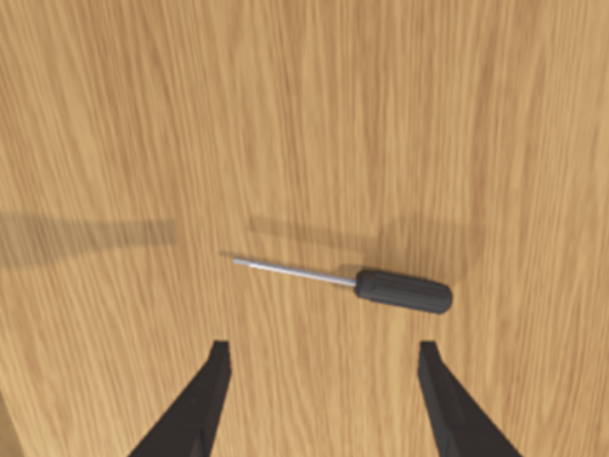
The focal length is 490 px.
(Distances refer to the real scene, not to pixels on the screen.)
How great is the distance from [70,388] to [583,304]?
0.338m

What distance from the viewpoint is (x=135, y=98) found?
0.861 feet

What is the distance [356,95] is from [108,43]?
0.428 ft

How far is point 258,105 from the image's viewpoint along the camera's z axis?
10.23 inches

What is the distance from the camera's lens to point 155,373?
33.0 cm

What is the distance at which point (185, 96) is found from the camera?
0.261 m

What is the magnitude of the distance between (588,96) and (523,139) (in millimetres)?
36

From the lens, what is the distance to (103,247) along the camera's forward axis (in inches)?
11.70

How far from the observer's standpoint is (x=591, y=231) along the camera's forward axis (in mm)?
274

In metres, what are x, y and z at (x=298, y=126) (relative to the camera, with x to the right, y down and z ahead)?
(-0.003, -0.055, 0.263)

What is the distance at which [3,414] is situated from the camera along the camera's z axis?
156.8 centimetres

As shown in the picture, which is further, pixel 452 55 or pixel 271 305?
pixel 271 305

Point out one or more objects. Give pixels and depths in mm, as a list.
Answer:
- screwdriver (377, 287): 275 mm

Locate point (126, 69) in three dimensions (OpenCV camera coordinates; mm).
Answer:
(-93, -83, 257)

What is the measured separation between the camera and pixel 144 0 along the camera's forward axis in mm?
244

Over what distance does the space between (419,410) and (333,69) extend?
0.227 m
